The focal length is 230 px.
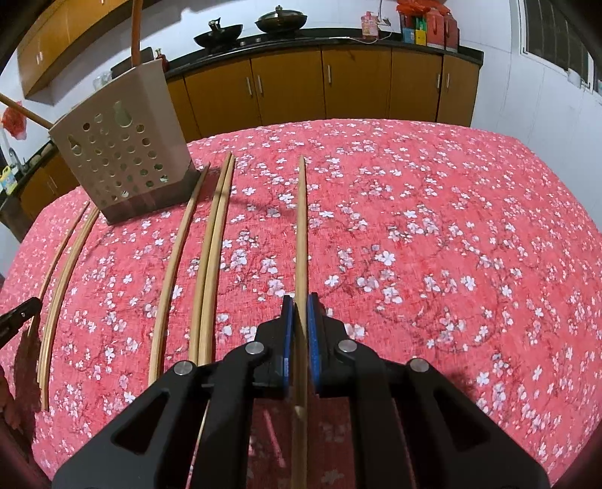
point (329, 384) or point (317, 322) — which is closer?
point (329, 384)

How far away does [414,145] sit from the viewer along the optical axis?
0.249 meters

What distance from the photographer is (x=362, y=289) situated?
132 mm

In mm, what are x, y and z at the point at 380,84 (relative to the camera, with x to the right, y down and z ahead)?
(467, -935, 1069)

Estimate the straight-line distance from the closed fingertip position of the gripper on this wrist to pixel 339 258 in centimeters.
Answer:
4.1

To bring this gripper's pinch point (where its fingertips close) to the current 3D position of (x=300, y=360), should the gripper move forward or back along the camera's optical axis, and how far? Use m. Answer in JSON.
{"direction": "back", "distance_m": 0.022}

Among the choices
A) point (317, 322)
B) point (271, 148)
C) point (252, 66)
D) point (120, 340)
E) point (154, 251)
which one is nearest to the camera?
point (317, 322)

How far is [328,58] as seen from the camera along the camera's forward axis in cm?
94.0

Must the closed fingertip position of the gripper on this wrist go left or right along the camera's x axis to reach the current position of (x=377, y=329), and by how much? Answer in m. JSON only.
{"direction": "right", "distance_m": 0.040}

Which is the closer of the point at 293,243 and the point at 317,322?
the point at 317,322

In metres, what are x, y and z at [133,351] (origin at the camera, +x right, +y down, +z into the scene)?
(-0.112, 0.072, 0.114)

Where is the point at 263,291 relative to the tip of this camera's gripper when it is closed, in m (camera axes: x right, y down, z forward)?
(-0.024, -0.008, 0.010)

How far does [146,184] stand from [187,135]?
1.266 m

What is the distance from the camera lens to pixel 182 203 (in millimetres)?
210

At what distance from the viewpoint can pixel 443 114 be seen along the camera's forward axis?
120.2 cm

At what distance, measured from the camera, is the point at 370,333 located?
115mm

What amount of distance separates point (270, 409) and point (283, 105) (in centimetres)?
136.1

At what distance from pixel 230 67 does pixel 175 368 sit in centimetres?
133.3

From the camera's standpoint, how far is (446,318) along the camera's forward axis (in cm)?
11.2

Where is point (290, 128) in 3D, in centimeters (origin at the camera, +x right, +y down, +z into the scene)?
(-1.4, -16.1, 29.6)

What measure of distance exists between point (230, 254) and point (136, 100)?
151 millimetres

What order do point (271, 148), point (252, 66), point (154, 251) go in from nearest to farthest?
point (154, 251) < point (271, 148) < point (252, 66)

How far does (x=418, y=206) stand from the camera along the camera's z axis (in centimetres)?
17.5

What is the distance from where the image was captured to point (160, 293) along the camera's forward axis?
14.2cm

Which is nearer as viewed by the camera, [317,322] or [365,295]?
[317,322]

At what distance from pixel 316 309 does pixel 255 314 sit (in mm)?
43

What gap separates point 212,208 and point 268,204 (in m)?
0.050
